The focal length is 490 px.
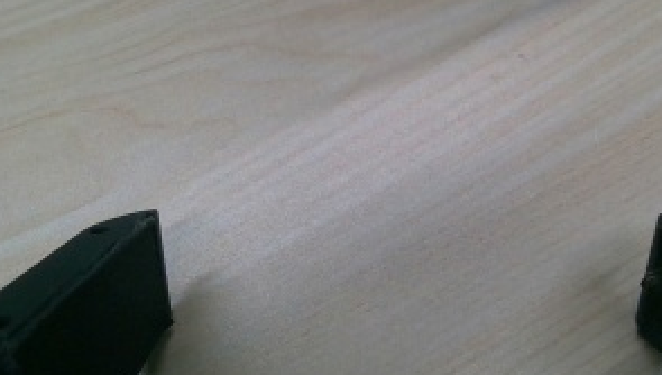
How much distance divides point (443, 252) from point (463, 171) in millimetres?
21

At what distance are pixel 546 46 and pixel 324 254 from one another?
8.3 cm

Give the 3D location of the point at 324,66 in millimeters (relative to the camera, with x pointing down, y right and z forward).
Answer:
(-32, -2, 130)

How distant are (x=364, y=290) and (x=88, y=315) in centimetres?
5.3

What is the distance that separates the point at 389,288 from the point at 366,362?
0.052ft

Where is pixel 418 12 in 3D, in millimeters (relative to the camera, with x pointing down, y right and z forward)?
(-49, 25, 137)

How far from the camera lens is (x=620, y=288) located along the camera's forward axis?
0.098 meters

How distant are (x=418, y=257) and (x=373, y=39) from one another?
6.3 cm

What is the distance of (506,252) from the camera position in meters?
0.103

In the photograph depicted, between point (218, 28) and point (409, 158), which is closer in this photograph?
point (409, 158)

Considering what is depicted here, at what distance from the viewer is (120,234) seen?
77mm

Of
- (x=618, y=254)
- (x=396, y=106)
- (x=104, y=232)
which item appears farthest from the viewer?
(x=396, y=106)

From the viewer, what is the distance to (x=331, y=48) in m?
0.133

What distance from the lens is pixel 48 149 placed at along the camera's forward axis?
123 millimetres

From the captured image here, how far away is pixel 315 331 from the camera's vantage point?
0.323ft

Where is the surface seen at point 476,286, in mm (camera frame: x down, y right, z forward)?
(21, 31, 100)

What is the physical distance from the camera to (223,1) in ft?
0.471

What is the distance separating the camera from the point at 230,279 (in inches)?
4.12

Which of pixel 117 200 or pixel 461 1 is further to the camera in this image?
pixel 461 1

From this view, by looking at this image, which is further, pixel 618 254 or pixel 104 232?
pixel 618 254

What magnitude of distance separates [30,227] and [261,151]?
54mm

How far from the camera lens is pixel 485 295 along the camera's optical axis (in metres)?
0.099

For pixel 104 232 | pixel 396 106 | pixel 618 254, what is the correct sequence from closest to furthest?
pixel 104 232
pixel 618 254
pixel 396 106
